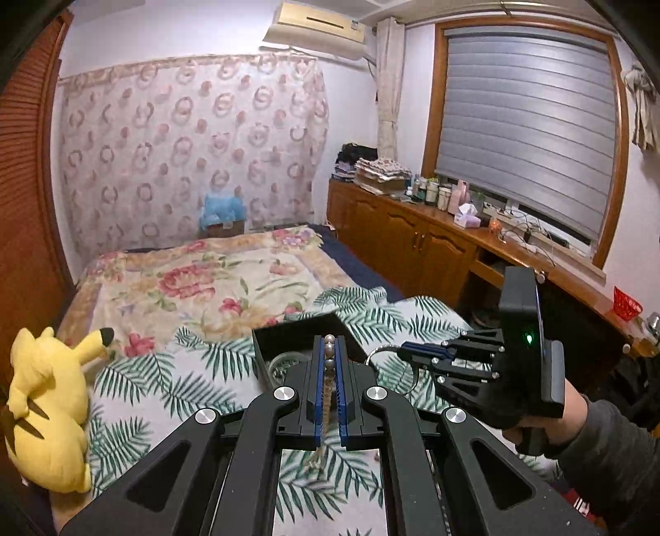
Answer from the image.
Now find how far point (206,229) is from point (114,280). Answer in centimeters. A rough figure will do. Approx. 97 cm
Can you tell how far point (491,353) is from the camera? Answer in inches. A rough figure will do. Approx. 8 in
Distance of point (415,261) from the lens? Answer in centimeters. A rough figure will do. Approx. 158 cm
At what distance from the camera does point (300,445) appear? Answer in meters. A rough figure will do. Approx. 0.07 m
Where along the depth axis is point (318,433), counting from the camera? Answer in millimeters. Approx. 67 mm
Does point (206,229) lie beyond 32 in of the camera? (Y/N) Y
